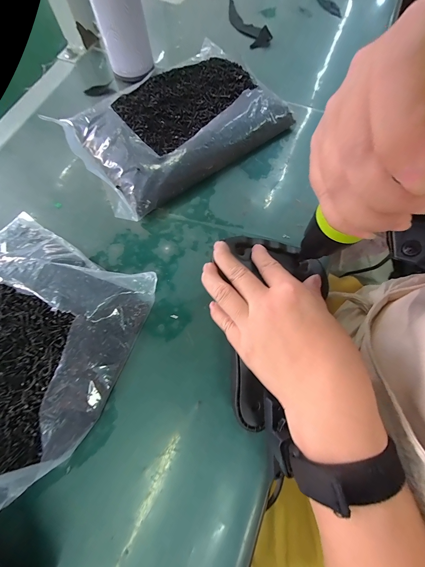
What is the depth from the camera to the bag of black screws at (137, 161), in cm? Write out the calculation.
Edge pixels: (113, 210), (286, 104)
True span parallel to the image plane ~ 30.1 cm
Apparent span = sqrt((286 - 113)**2 + (210 - 104)**2) = 203 px
Focal length ~ 250 px
Depth = focal length * true span / apparent span = 250 * 30.1 / 203 = 37.1 cm
